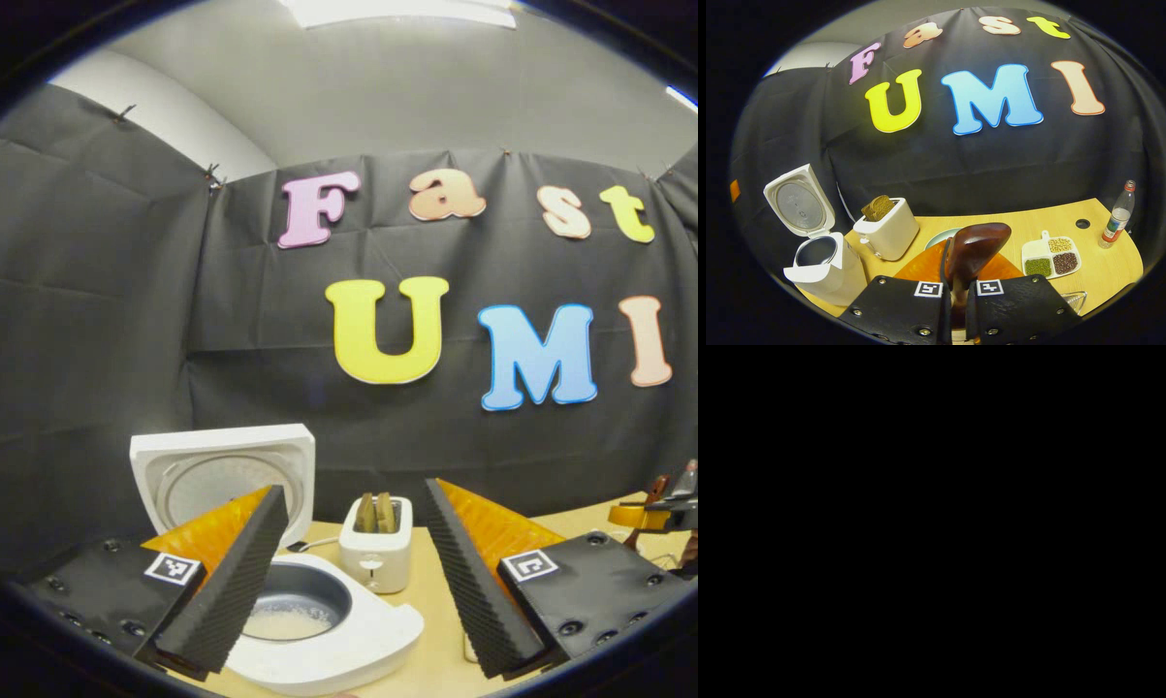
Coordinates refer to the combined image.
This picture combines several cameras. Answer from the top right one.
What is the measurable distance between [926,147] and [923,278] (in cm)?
55.5

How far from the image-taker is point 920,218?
65.1 centimetres

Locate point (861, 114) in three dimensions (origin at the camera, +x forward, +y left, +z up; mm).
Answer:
(641, 376, 321)

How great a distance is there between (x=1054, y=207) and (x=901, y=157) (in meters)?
0.66

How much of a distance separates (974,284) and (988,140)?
51.7 cm

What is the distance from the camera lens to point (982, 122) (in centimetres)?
50.1

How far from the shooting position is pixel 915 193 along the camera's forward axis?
0.68 meters

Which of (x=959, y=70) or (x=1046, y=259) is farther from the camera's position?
(x=959, y=70)

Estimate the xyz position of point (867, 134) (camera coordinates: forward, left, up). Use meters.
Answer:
(0.663, 0.331, 0.202)

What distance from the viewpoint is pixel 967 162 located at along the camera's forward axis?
1.840 ft

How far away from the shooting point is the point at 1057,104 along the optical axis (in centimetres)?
36.6

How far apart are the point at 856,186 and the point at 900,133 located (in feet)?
1.47

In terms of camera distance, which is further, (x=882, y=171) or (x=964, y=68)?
(x=882, y=171)

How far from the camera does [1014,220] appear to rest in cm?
45.7

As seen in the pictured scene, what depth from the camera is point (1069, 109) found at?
350 mm

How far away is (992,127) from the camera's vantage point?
19.44 inches

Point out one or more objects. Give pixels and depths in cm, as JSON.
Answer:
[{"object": "toaster", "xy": [888, 227], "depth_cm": 40.3}]

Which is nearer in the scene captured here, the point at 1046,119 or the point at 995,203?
the point at 1046,119
